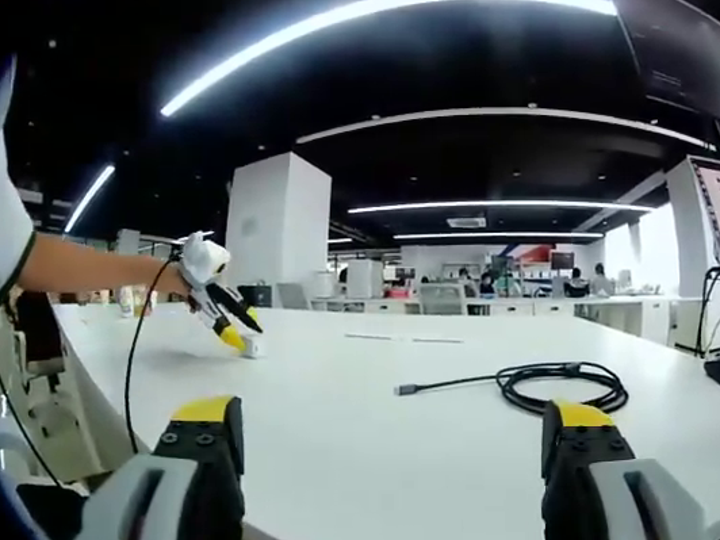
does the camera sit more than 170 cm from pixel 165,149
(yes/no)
yes
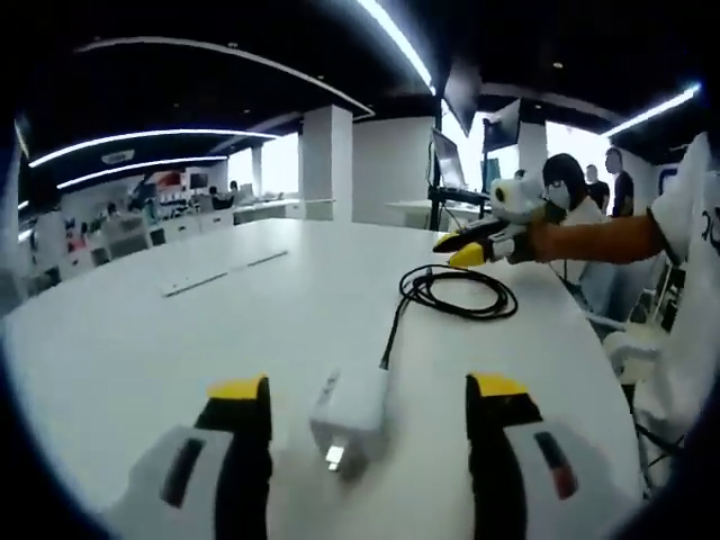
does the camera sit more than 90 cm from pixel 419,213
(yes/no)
yes
